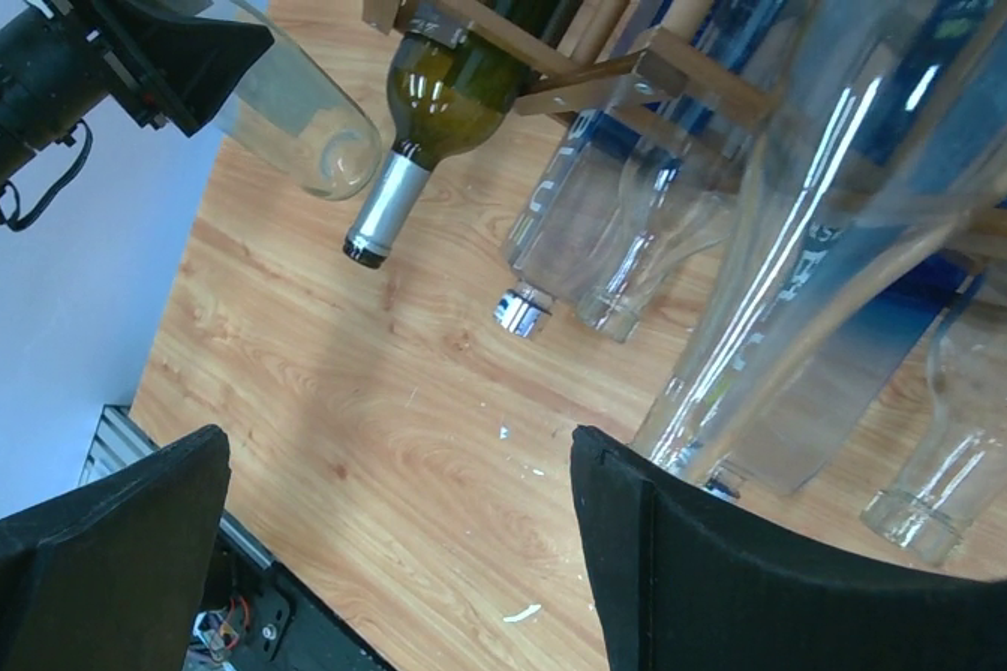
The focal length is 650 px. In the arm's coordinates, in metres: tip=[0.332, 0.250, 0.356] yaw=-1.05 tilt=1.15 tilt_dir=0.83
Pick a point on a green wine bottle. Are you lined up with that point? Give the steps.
Green wine bottle: pixel (454, 81)
Where the gripper would land if lowered vertically: (701, 464)
Error right in the image: about -0.078 m
Error up in the image: about 0.206 m
Image right, in the arm's axes = (cos(yaw), sin(yaw)) = (cos(-1.05), sin(-1.05)) = (0.498, -0.867)
Image up, in the arm's axes = (-sin(yaw), cos(yaw)) = (0.867, 0.498)
Move = error right * image right + error up * image up = -0.078 * (0.498, -0.867) + 0.206 * (0.867, 0.498) = (0.140, 0.170) m
Target = tip + move = (0.332, 0.250) + (0.140, 0.170) = (0.472, 0.420) m
Distance to move = sqrt(0.140^2 + 0.170^2) = 0.220 m
Lined up (within 0.02 m)? 0.220 >= 0.02, so no
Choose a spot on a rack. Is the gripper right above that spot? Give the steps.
Rack: pixel (666, 71)
Where the gripper would land if lowered vertically: (701, 464)
Error right in the image: about 0.046 m (measured in the arm's xy plane; from this camera angle, the point appears left of the landing spot)
Error up in the image: about 0.132 m
Image right, in the arm's axes = (cos(yaw), sin(yaw)) = (cos(-1.05), sin(-1.05)) = (0.498, -0.867)
Image up, in the arm's axes = (-sin(yaw), cos(yaw)) = (0.867, 0.498)
Move = error right * image right + error up * image up = 0.046 * (0.498, -0.867) + 0.132 * (0.867, 0.498) = (0.137, 0.026) m
Target = tip + move = (0.332, 0.250) + (0.137, 0.026) = (0.469, 0.276) m
Distance to move = sqrt(0.137^2 + 0.026^2) = 0.139 m
Lined up (within 0.02 m)? 0.139 >= 0.02, so no
